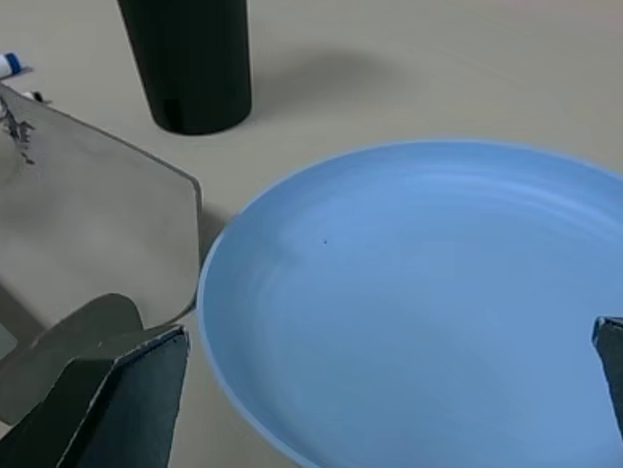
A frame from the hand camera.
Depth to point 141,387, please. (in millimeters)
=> Approximately 81 millimeters.
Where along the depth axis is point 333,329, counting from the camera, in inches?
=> About 9.1 inches from the camera.
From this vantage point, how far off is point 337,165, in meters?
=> Estimated at 0.284 meters.
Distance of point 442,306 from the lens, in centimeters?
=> Estimated at 24.1 centimeters.
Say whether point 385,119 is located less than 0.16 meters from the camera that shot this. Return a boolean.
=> False
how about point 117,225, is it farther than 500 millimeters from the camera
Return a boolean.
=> False
